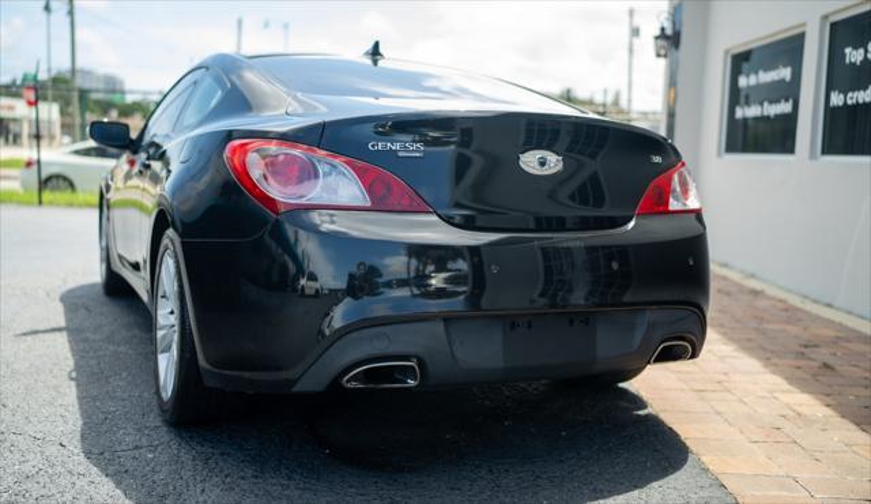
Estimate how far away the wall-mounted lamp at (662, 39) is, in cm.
1086.7
